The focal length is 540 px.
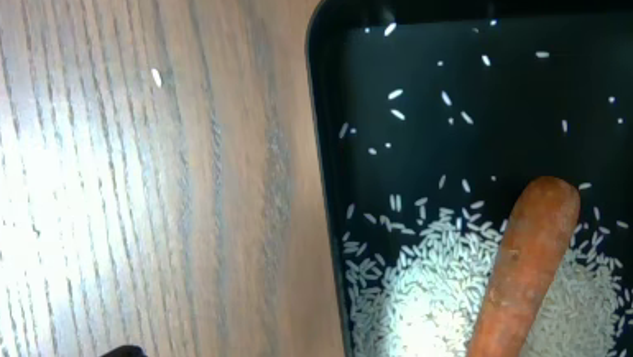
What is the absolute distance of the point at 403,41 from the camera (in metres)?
0.225

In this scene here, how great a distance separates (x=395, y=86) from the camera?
226mm

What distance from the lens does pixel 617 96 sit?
23.7 cm

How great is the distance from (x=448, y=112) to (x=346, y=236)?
7.0 cm

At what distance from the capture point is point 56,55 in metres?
0.219

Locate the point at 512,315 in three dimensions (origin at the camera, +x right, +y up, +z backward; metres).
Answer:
(0.083, -0.058, -0.216)

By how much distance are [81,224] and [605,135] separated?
0.764ft

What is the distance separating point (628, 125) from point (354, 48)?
0.139 m

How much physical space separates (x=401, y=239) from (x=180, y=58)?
0.387 feet

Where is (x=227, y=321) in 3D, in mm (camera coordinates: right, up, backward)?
(-36, -60, -233)

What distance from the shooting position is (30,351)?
0.744 ft

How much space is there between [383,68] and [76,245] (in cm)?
14.2

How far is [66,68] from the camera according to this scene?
0.220 meters

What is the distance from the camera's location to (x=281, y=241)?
0.763ft

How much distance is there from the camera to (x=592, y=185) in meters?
0.240

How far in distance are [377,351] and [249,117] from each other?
0.379 ft

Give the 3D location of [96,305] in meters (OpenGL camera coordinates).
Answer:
(-0.087, -0.051, -0.228)

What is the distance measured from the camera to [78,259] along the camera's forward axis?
226mm
